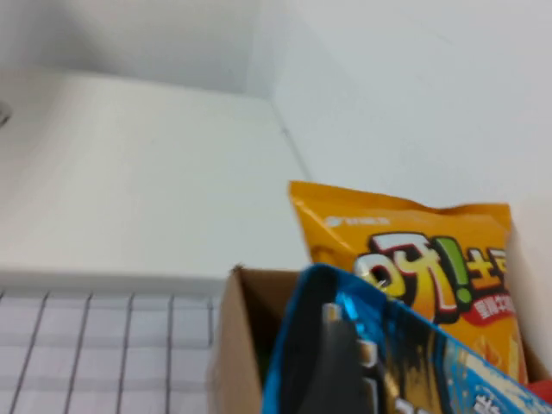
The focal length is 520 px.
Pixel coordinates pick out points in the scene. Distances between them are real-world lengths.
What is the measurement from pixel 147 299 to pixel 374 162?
1.006 ft

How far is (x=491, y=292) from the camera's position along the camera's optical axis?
354 mm

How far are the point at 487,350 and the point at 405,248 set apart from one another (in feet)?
0.26

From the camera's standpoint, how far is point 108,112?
2.837 feet

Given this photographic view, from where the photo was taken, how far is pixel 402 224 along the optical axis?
0.37 metres

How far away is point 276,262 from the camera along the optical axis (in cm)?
63.0

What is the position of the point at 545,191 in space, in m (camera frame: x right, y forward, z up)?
(0.200, 0.389, 0.019)

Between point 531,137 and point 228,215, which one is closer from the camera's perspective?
point 531,137

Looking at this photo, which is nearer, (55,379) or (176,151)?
(55,379)

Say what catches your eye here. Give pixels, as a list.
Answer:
- bag [431, 363]

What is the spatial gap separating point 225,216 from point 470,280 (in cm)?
38.8

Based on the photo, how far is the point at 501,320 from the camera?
1.136 feet

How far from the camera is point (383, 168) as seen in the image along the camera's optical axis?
1.991ft

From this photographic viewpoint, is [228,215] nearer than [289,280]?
No

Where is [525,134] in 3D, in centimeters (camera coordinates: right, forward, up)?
(19.7, 41.4, 6.5)

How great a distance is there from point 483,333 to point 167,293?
1.037 feet

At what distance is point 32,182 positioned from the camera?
2.158 ft

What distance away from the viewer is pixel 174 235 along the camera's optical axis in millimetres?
630
